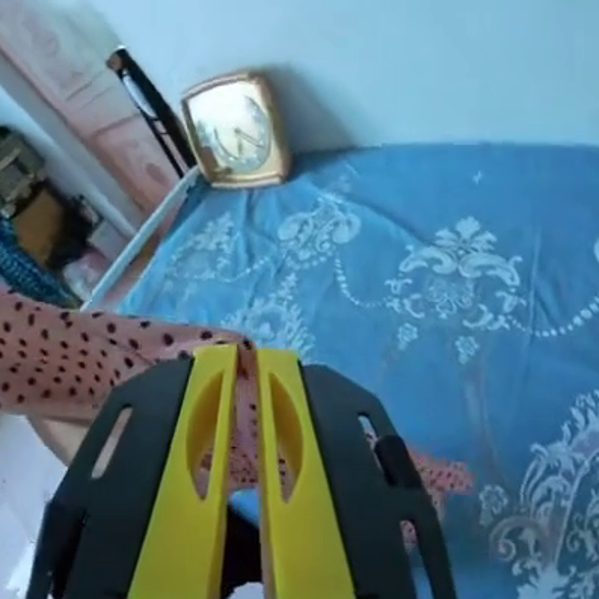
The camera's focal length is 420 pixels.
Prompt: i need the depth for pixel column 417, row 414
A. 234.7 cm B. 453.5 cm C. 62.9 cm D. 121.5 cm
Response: C.

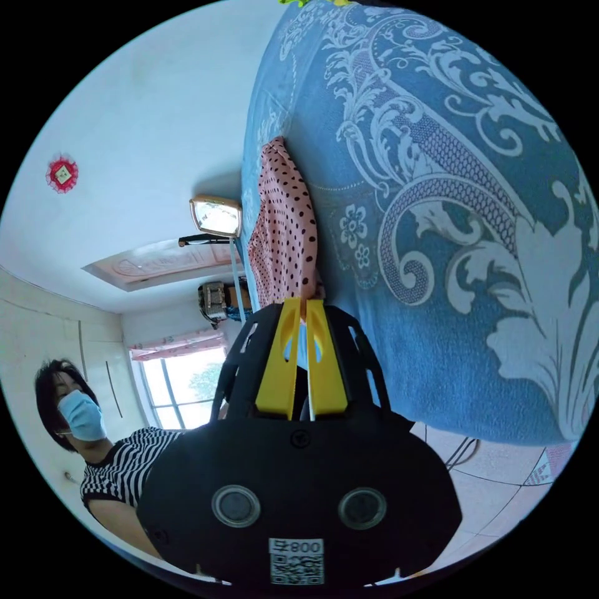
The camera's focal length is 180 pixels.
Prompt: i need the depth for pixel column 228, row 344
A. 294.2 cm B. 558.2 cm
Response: A.

